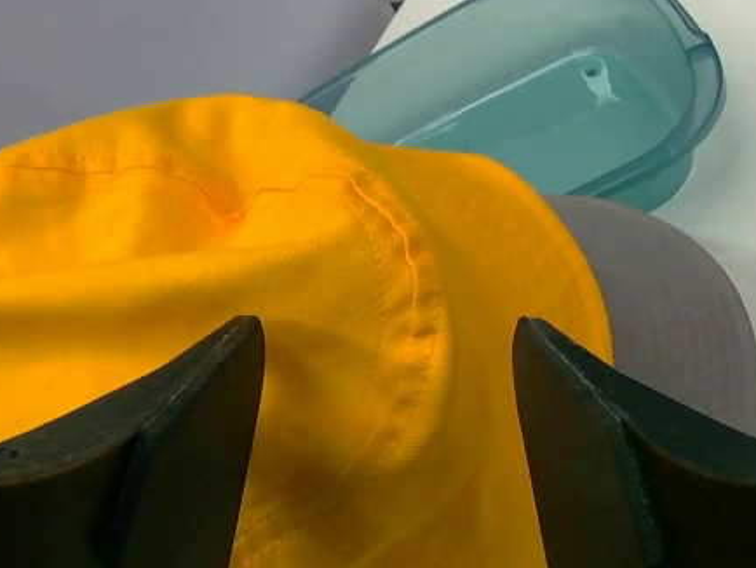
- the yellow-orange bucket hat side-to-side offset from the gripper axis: 7 centimetres to the left
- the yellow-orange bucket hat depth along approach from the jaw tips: 5 centimetres
